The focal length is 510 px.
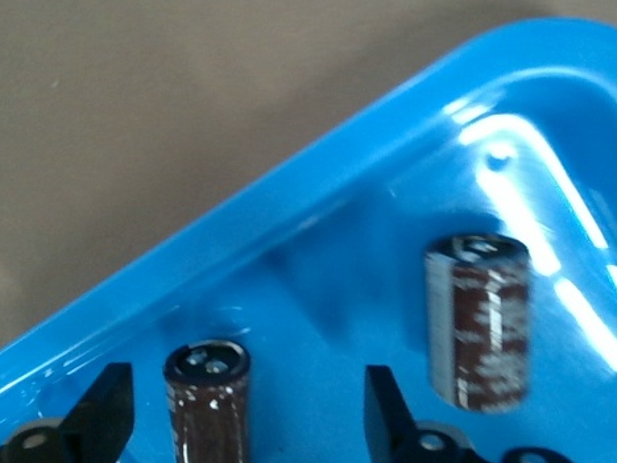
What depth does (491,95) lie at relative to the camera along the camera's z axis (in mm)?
123

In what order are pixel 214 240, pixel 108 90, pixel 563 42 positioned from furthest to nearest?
pixel 108 90
pixel 214 240
pixel 563 42

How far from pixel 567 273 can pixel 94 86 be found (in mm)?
165

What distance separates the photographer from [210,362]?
16.9 cm

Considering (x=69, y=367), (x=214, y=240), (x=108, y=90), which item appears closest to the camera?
(x=214, y=240)

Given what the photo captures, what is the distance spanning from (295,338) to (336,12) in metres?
0.109

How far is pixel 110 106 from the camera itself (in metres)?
0.166

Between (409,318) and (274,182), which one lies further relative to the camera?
(409,318)

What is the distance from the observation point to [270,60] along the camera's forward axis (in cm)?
15.7

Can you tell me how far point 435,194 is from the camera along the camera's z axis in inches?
6.33

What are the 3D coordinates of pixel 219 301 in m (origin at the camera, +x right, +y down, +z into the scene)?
(-0.031, 0.024, 0.177)

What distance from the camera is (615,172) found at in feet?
0.464

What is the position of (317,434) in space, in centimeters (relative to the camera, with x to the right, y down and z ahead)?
(0.3, 7.6, 19.4)

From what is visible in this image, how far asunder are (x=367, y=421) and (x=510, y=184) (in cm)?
8.3

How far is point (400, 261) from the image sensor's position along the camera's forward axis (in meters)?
0.169

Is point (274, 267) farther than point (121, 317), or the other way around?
point (274, 267)

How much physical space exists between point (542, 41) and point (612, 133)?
3.3 centimetres

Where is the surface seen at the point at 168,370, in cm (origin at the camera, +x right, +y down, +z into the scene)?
(-4.6, 4.5, 16.5)

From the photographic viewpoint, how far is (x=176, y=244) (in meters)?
0.141

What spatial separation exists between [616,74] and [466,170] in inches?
1.90

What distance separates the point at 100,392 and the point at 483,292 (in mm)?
106

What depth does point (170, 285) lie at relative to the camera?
0.145 meters

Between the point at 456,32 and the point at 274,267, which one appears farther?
the point at 274,267
